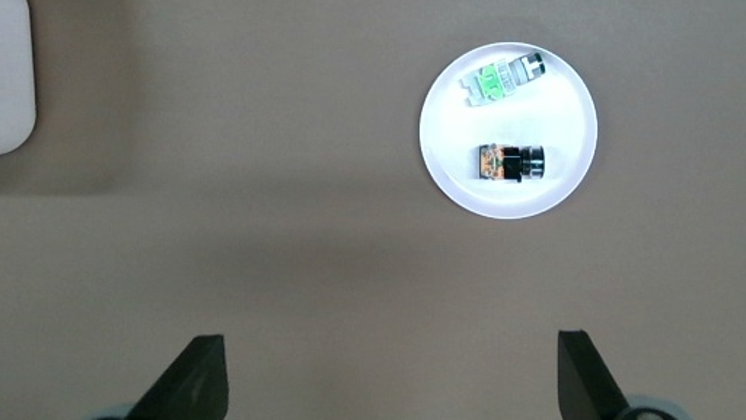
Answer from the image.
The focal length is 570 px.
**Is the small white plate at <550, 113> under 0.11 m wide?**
No.

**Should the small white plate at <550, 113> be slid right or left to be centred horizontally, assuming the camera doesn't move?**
Left.

